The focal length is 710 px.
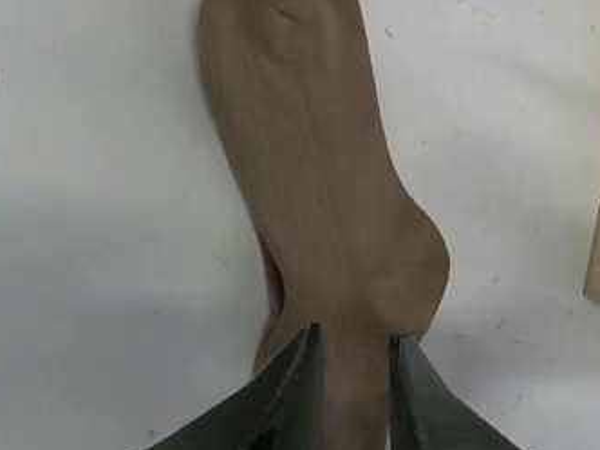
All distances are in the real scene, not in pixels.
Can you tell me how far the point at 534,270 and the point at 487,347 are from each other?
0.180 ft

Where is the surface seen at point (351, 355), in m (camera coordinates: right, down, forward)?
(0.025, 0.063, 0.342)

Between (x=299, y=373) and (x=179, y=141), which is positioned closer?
(x=299, y=373)

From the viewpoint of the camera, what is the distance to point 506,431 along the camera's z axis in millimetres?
408

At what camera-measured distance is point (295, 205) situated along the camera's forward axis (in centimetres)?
31.6

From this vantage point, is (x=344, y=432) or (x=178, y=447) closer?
(x=178, y=447)

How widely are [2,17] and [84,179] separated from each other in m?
0.061

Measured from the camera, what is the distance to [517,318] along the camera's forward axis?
0.401m

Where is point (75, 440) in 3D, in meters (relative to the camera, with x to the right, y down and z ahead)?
(-0.087, 0.084, 0.282)

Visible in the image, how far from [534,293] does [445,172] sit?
103 mm

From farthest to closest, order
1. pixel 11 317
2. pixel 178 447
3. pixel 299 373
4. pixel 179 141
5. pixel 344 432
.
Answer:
pixel 344 432
pixel 179 141
pixel 11 317
pixel 299 373
pixel 178 447

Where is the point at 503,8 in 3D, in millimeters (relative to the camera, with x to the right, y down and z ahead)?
(107, -114, 368)

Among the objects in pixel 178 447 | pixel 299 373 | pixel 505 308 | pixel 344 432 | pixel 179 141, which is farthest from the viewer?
pixel 505 308

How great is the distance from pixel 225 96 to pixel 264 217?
0.053 meters

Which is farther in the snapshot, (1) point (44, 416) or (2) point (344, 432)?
(2) point (344, 432)

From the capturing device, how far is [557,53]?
1.285 feet

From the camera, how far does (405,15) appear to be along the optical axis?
0.338 meters

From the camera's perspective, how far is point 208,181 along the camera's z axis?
0.298 m

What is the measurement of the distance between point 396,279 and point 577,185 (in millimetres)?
146

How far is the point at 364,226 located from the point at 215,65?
0.101 meters

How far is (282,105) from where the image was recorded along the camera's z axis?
0.306m

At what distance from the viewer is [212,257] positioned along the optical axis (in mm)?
303

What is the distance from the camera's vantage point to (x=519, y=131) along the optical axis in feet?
1.259
